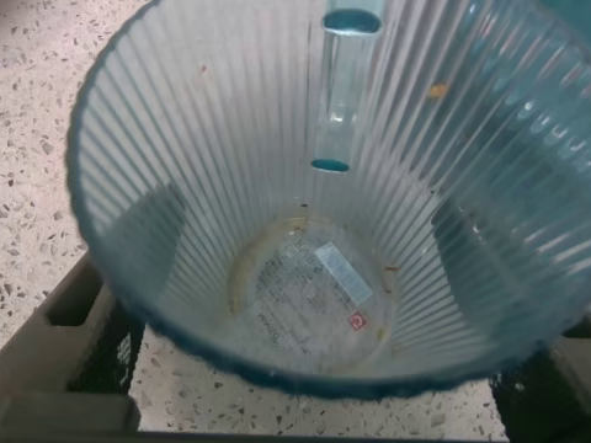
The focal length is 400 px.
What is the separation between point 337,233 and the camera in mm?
166

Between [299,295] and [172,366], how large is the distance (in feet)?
0.179

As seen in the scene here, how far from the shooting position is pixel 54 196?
0.150m

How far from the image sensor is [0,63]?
0.159 meters

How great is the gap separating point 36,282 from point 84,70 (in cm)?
9.3

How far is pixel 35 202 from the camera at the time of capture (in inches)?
5.80

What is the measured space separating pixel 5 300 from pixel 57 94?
8.7 cm

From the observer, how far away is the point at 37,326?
7.1 centimetres

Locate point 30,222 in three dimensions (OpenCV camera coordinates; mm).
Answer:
(-101, 0, 145)

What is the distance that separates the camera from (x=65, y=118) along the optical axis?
160 mm

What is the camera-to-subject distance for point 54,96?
162 mm

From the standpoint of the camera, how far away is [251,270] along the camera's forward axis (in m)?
0.157

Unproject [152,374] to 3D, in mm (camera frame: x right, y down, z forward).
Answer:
(-52, 56, 142)

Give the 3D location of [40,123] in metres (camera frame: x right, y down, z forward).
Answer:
(-0.105, -0.040, 0.157)

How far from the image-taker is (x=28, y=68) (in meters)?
0.162

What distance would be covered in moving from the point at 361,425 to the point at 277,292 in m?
0.063

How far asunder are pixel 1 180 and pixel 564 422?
0.184m

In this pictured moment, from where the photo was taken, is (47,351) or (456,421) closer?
(47,351)

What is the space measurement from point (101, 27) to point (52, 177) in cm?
7.7

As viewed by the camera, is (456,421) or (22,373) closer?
(22,373)
